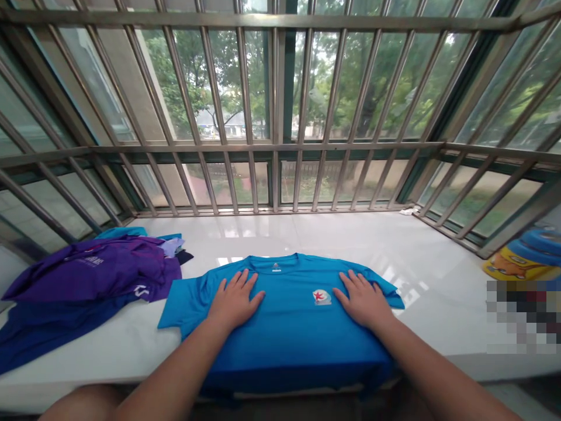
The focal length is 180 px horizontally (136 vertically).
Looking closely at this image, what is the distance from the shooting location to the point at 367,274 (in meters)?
0.58

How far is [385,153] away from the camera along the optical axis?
2.652 feet

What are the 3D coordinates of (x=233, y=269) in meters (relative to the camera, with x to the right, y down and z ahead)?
(-0.153, 0.252, 0.595)

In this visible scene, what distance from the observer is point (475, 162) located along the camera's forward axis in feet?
2.32

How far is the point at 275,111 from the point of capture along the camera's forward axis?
61.4 centimetres

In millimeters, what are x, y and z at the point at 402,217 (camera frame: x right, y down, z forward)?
(634, 45, 971)

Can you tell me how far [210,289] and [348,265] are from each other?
1.460ft

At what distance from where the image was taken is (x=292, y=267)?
2.031ft

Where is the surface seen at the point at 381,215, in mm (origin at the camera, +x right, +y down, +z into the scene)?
(538, 32, 995)

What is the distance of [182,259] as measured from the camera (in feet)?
2.06

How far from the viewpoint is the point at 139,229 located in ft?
2.39

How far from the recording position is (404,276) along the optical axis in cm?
110.6

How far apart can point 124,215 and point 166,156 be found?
480mm

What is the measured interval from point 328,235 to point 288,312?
0.72 metres

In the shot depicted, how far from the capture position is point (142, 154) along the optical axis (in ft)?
2.31

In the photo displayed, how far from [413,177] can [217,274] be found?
1.07 metres
